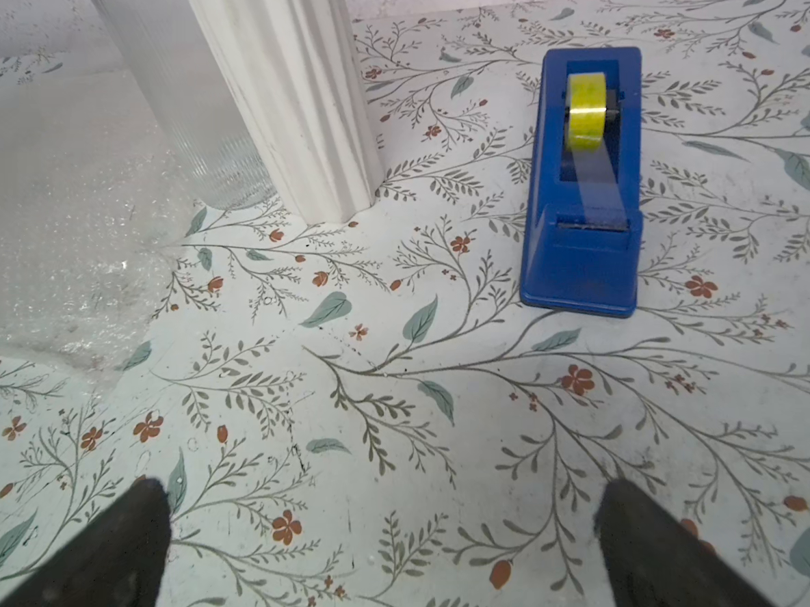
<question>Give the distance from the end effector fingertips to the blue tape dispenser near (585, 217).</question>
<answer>16.9 cm</answer>
